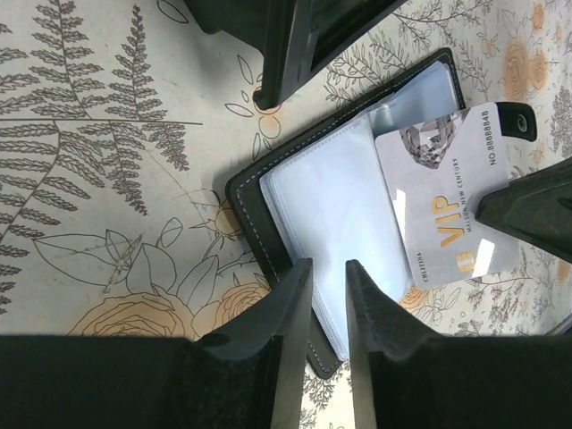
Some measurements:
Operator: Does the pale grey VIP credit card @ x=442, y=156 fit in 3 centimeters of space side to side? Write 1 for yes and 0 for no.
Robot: 0
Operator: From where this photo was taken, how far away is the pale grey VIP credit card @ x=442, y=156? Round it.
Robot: 0.17 meters
